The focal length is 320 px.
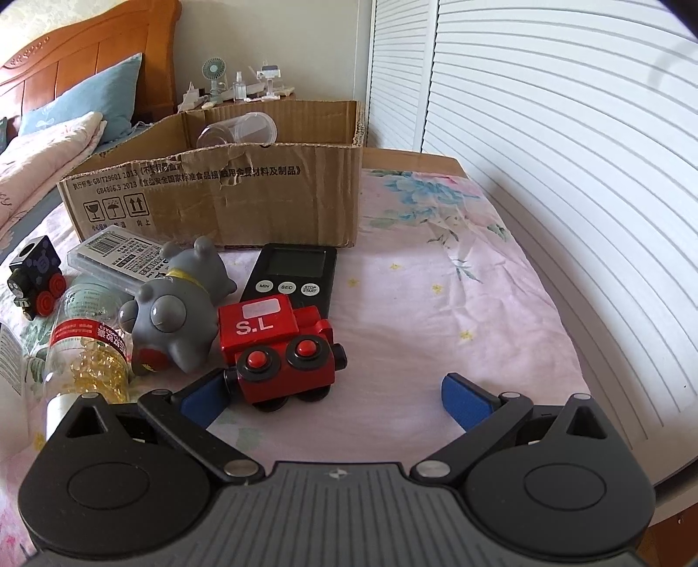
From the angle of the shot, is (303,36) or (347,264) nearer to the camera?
(347,264)

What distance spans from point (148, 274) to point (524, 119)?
18.82 inches

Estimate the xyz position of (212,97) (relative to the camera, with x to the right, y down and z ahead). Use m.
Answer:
(-0.503, -0.815, 1.052)

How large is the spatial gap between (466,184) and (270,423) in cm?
32.6

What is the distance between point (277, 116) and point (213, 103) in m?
0.89

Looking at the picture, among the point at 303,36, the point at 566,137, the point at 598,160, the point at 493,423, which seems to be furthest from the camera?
the point at 303,36

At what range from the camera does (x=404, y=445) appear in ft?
0.43

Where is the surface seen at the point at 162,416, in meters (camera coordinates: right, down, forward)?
(-0.047, 0.031, 0.074)

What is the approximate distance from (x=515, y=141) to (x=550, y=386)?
0.39m

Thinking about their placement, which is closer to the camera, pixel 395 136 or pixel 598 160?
pixel 598 160

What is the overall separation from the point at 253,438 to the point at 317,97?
152.4 centimetres

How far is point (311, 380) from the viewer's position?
12.6cm

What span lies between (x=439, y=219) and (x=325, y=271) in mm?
128

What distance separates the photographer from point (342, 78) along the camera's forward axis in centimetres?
123.6

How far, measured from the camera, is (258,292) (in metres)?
0.19

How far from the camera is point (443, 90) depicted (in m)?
0.56

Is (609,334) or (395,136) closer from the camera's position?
(609,334)

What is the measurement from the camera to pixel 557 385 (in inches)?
5.72

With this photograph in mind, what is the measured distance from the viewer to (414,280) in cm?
21.0

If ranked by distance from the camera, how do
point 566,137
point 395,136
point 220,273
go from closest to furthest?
point 220,273
point 566,137
point 395,136

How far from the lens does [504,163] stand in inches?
16.63

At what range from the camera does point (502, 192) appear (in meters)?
0.44

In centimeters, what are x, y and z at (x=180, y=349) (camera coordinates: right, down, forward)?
(-7.2, 2.3, 13.6)
